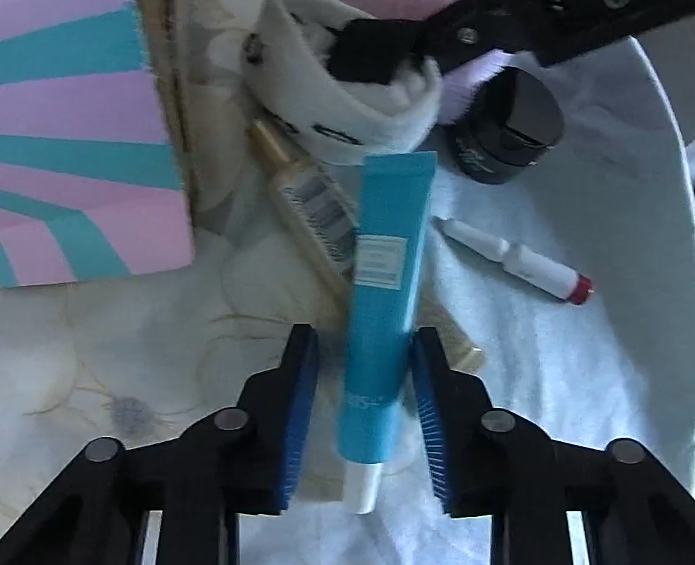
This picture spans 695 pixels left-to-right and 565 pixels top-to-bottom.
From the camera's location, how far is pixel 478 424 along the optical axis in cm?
7.8

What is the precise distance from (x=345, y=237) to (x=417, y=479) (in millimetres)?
87

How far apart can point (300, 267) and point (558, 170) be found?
13.1cm

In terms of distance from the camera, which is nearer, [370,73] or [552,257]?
[370,73]

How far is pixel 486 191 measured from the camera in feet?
0.577

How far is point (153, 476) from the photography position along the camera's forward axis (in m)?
0.067

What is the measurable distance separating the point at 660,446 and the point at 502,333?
0.106 m

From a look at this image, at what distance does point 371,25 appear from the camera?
0.373 ft

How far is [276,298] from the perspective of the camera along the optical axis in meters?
0.140

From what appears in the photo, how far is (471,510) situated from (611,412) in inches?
5.37

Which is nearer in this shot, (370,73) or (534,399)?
(370,73)

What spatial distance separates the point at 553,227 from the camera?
180 mm

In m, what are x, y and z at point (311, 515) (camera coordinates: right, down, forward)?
(-0.012, 0.078, 0.130)

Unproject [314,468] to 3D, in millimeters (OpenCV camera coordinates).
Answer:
(-11, 61, 134)

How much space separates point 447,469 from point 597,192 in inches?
6.61

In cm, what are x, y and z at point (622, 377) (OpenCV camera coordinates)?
(12.4, 4.6, 16.6)

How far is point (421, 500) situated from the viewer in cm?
13.9

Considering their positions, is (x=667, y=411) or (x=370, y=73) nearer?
(x=370, y=73)

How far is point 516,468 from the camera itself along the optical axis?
0.209ft

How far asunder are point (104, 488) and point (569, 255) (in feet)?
0.624

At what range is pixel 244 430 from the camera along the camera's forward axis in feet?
0.249
